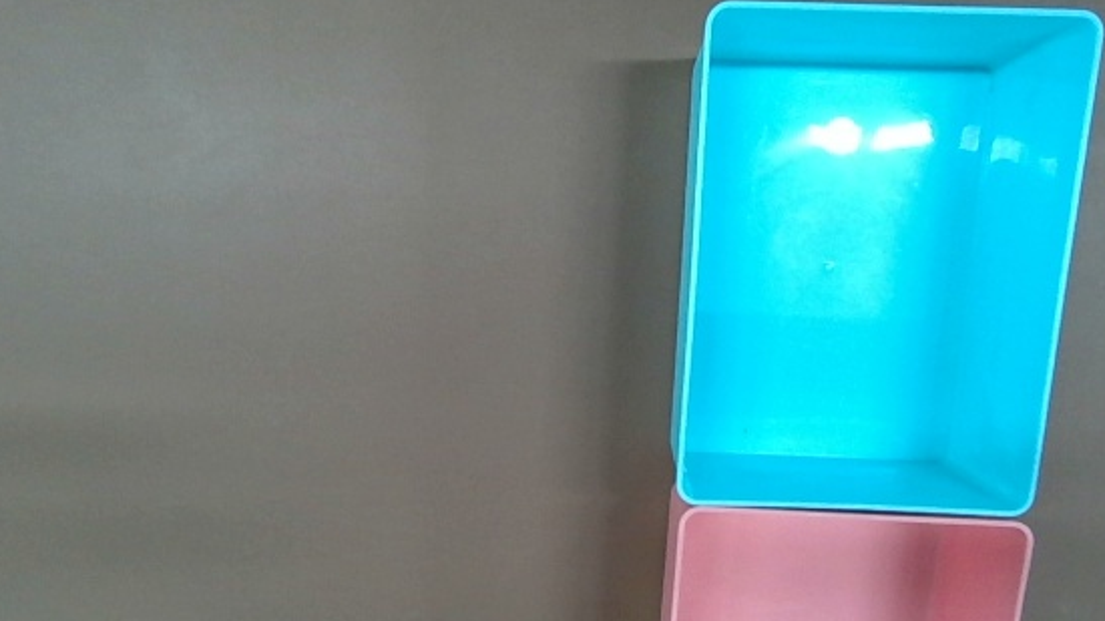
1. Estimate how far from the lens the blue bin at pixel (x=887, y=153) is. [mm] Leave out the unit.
578
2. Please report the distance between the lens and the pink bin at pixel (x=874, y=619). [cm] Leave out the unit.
63.6
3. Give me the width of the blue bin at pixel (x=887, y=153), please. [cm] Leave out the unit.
24.5
